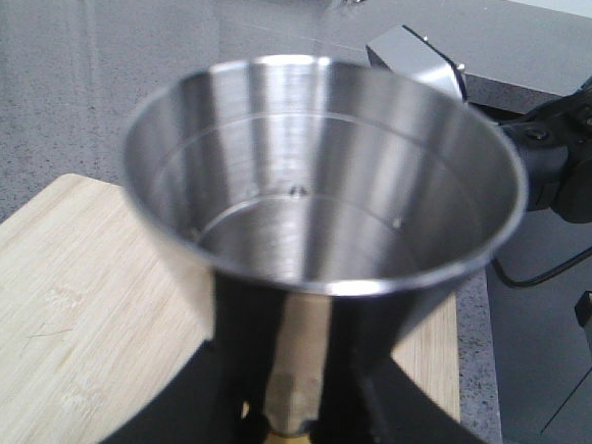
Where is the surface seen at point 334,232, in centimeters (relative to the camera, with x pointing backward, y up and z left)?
(-11.8, -0.2, -0.9)

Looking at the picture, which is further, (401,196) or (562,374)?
(562,374)

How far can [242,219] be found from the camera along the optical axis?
114mm

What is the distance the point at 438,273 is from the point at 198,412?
36mm

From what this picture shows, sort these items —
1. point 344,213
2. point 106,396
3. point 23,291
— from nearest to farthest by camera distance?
1. point 344,213
2. point 106,396
3. point 23,291

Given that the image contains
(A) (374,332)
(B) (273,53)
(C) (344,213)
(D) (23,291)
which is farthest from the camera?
(B) (273,53)

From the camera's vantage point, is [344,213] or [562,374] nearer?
[344,213]

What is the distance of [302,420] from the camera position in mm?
84

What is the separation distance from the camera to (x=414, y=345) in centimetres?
28.4

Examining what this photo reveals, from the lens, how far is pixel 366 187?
11.2cm

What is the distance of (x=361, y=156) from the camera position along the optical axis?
0.11 meters

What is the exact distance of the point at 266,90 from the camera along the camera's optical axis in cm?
10.2

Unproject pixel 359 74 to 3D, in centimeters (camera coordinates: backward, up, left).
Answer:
(-10.3, 3.1, -1.3)

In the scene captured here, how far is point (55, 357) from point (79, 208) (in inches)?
4.56

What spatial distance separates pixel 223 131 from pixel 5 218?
0.30 m

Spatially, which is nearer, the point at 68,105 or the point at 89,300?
the point at 89,300

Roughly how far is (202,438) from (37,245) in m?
0.28

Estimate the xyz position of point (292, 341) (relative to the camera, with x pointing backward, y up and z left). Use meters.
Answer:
(-0.065, -0.015, 0.000)

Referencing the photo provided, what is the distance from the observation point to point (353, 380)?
7.6 centimetres

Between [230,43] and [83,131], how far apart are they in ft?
0.97

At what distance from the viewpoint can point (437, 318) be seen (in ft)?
0.99

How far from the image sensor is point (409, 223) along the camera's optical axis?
0.356ft

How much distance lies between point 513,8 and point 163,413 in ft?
4.09
